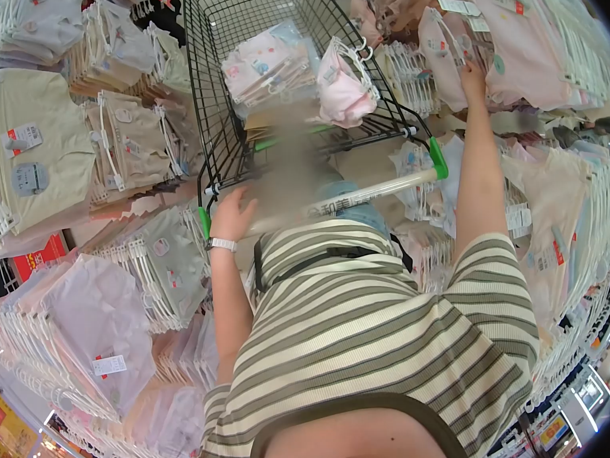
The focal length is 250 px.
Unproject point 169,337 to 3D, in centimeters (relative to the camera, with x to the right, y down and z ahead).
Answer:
(-48.2, 39.9, 72.4)

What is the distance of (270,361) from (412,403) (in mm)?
142

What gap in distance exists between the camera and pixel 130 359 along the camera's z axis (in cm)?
36.6

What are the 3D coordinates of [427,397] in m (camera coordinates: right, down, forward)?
(0.094, 0.124, 0.133)

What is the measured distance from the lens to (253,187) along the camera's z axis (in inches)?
47.76

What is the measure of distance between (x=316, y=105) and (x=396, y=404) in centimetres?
72.0

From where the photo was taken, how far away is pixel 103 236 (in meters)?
0.575

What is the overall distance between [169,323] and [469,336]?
67.4 cm

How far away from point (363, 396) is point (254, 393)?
110 millimetres

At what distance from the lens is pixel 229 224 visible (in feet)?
1.401

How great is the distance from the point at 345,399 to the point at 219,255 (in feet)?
1.048

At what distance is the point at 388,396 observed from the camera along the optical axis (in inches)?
5.76

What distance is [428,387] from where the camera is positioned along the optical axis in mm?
139

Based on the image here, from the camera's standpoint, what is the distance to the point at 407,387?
0.479 feet

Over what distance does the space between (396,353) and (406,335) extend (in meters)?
0.019

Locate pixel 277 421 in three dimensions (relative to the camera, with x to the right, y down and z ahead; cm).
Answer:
(-1.9, 16.4, 15.9)

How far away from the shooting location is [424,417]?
0.122m

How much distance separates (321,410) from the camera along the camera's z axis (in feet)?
0.511
